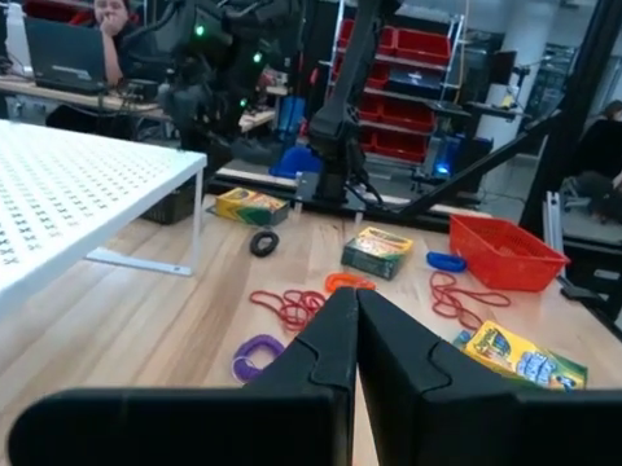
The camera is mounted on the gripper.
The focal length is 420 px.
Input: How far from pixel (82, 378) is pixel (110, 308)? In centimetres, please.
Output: ~9.4 cm
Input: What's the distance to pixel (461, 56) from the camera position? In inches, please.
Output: ~141.0 in
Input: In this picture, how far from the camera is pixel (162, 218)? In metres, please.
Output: ~0.594 m
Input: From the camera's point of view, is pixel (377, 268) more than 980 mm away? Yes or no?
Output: No
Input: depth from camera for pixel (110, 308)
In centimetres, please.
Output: ~39.7 cm
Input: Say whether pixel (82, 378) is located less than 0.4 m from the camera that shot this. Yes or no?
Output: Yes
